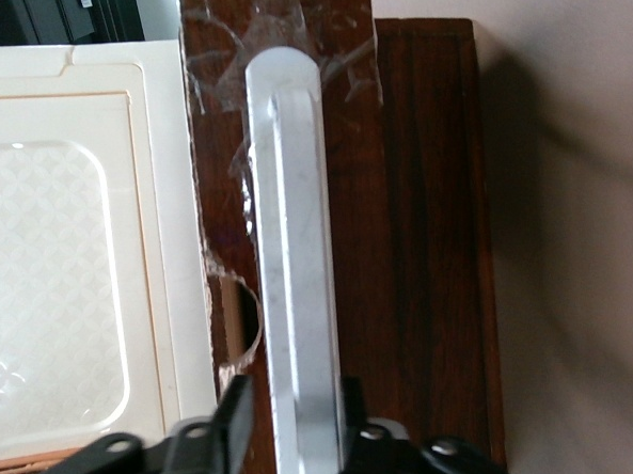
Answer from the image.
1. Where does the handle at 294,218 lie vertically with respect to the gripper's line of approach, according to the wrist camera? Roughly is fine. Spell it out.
Six centimetres up
